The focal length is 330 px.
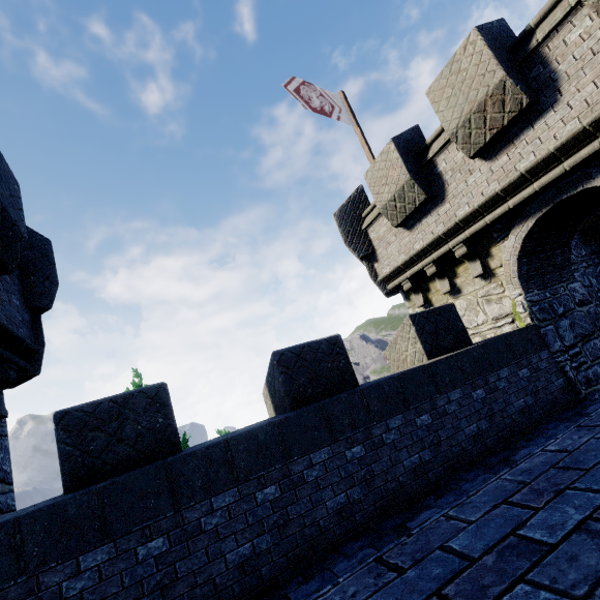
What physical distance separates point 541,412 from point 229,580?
5.91 m

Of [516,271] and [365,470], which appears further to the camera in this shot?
[516,271]

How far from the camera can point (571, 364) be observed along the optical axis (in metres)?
6.87

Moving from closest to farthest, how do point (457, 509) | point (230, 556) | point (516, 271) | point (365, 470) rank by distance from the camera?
1. point (457, 509)
2. point (230, 556)
3. point (365, 470)
4. point (516, 271)

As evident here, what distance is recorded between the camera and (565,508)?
152 cm

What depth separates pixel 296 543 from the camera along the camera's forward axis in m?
3.88

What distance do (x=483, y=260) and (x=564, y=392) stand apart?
10.4 ft

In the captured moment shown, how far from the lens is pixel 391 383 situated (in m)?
5.20

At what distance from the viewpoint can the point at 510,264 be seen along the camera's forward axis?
7.33m

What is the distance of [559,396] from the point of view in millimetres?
6447

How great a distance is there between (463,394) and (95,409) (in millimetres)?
5612

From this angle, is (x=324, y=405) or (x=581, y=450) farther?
(x=324, y=405)

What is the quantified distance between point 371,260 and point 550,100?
5.63 meters

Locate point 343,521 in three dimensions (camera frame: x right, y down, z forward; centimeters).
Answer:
(56, 284, 417)

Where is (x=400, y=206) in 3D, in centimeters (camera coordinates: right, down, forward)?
(261, -241, 872)

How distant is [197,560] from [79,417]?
2.23 m

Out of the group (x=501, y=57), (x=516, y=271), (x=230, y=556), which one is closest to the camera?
(x=230, y=556)

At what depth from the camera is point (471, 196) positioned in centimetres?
741

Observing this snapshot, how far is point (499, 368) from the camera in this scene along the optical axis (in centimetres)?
615

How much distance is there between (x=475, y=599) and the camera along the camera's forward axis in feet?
3.81

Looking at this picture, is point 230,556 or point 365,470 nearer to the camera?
point 230,556

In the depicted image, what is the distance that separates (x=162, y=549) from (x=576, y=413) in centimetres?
704

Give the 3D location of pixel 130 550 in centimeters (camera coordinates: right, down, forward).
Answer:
(-175, 260, 331)
